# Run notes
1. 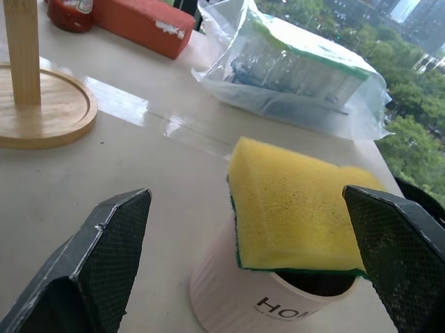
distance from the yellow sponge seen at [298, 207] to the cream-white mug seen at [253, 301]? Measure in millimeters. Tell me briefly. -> Just about 53 mm.
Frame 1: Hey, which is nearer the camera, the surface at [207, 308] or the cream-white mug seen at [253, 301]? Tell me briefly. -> The cream-white mug seen at [253, 301] is closer.
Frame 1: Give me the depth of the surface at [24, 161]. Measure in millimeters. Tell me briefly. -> Roughly 219 mm.
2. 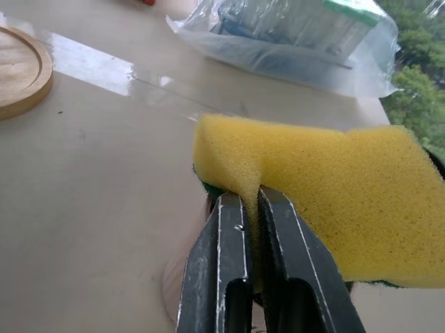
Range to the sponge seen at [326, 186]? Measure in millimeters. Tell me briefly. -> Depth: 106 mm.
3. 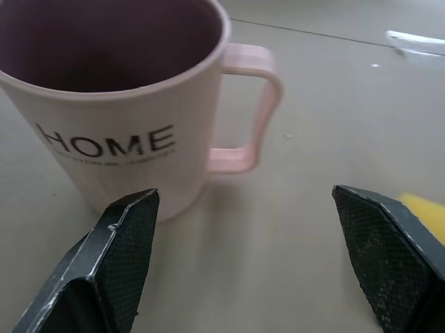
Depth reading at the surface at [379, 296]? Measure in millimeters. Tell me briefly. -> That's 71 mm.
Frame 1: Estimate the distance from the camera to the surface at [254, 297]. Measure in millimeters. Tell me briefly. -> The depth is 133 mm.
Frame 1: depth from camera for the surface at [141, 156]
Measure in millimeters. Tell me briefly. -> It's 276 mm away.
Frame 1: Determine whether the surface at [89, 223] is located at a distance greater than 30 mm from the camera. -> yes
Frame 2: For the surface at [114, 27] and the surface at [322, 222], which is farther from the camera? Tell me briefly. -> The surface at [114, 27] is deeper.
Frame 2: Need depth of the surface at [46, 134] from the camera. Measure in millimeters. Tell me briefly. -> Looks like 209 mm.
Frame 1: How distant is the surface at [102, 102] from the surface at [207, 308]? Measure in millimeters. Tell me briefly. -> roughly 251 mm
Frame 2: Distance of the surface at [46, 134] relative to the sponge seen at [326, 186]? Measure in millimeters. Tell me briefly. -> Close to 206 mm.
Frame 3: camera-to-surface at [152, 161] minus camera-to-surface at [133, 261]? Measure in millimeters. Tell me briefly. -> 26 mm more distance.
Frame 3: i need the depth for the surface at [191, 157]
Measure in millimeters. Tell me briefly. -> 114 mm from the camera.
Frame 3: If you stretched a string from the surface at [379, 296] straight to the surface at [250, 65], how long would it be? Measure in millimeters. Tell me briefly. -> roughly 89 mm
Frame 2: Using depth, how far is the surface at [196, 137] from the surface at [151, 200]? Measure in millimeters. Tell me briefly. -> Looks like 119 mm.
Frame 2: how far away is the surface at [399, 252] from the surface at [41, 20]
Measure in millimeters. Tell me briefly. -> Roughly 369 mm in a straight line.
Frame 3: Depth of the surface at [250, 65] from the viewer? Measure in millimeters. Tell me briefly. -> 108 mm or so.
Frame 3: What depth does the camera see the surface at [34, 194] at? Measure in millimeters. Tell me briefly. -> About 149 mm from the camera.
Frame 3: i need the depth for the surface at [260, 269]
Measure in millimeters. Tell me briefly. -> I'd estimate 134 mm.
